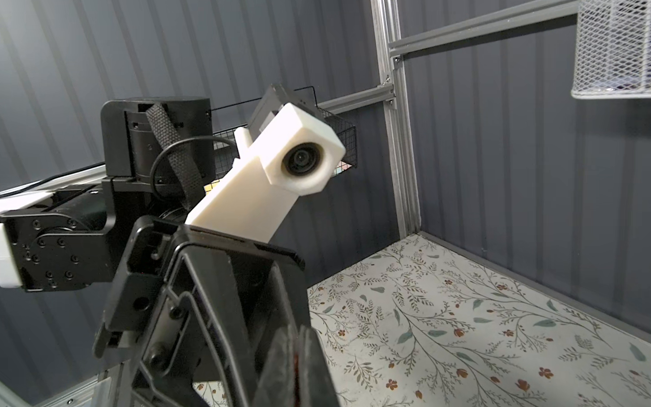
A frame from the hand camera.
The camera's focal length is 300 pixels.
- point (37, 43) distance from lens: 17.2 inches
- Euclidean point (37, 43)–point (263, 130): 22.1 inches
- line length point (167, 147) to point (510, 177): 24.5 inches
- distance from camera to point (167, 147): 7.4 inches
